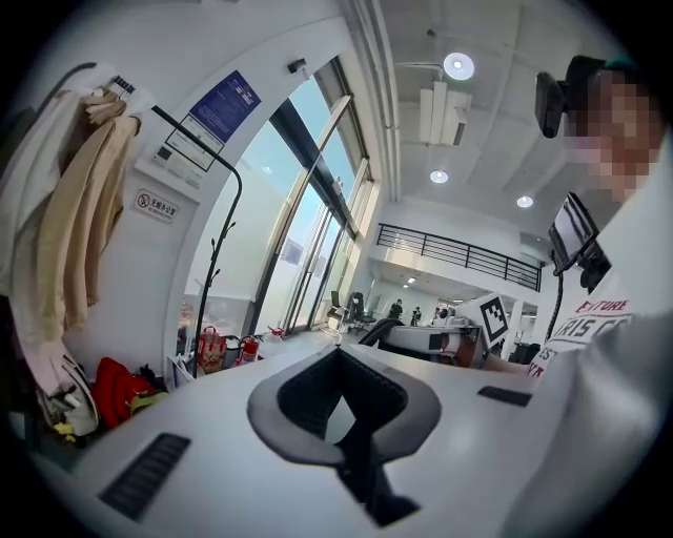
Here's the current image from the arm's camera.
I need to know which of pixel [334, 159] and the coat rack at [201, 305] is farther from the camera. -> pixel [334, 159]
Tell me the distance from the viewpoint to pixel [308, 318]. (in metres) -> 3.223 m
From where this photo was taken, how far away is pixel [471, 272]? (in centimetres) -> 412.8 cm
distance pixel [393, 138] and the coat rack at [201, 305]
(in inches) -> 181.5 in
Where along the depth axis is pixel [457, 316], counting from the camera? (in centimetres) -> 19.9 cm
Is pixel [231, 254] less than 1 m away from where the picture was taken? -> no
